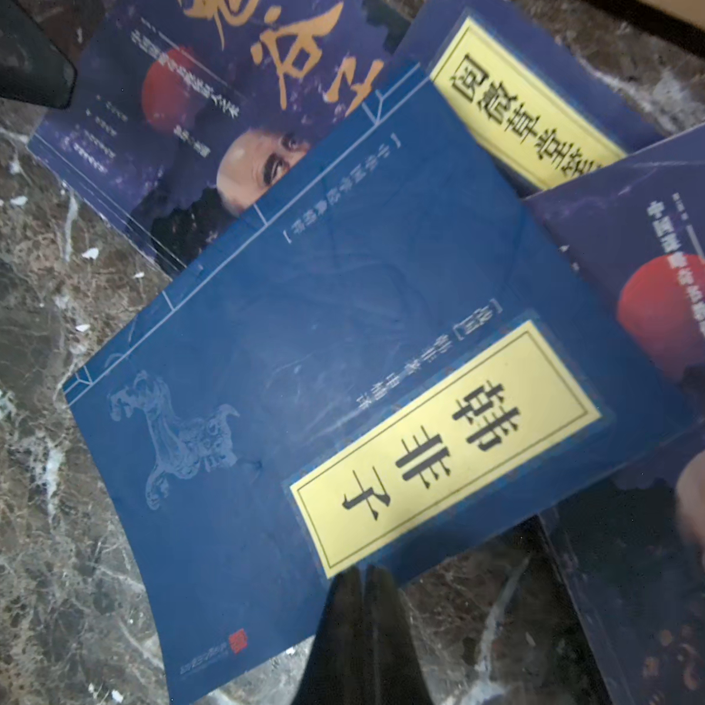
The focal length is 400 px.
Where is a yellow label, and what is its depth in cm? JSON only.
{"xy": [510, 405], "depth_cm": 11.2}
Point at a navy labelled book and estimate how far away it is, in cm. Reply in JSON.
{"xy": [380, 380], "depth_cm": 12.7}
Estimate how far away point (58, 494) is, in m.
0.176
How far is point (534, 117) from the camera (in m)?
0.151
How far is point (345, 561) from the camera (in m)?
0.125
